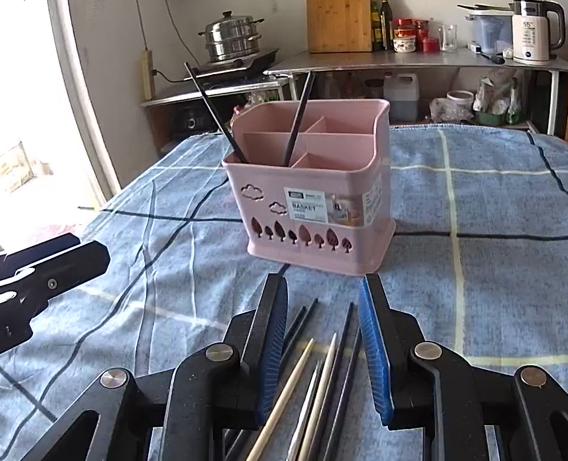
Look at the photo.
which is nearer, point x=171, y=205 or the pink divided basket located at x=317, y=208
the pink divided basket located at x=317, y=208

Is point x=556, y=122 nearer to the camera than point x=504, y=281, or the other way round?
point x=504, y=281

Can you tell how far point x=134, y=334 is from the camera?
12.1 inches

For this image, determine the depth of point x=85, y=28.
43.2 inches

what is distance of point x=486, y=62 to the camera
38.4 inches

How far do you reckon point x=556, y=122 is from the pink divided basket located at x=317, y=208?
48.5 inches

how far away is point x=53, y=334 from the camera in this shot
12.5 inches

